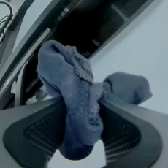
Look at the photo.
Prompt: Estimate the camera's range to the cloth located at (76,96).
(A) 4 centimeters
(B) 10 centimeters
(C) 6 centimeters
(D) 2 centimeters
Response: (B)

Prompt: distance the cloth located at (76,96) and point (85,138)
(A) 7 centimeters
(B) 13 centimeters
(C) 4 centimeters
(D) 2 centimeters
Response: (C)

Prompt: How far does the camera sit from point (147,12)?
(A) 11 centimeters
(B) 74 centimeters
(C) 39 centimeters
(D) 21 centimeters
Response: (A)

